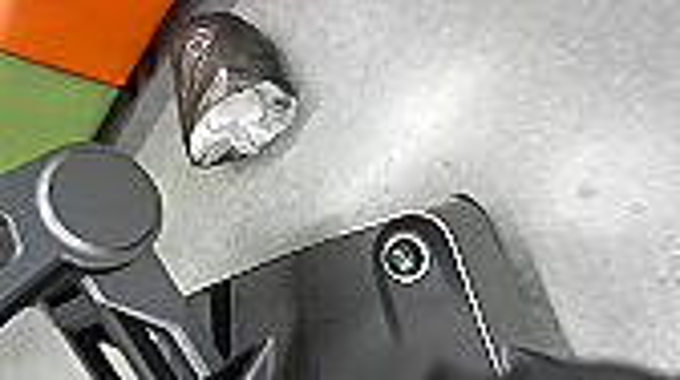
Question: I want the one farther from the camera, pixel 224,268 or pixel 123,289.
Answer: Pixel 224,268

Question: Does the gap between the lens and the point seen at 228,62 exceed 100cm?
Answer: No

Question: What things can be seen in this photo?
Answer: dark roll with silvery end, grey floor, orange and green panels, dark gripper parts

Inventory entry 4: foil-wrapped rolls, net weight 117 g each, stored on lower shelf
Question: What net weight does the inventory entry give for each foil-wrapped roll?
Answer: 117 g

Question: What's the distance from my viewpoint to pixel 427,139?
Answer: 70.9cm

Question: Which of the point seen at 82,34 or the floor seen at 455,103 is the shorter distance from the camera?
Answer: The floor

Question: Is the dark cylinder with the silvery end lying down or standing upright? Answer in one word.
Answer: lying

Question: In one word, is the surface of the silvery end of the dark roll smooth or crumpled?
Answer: crumpled

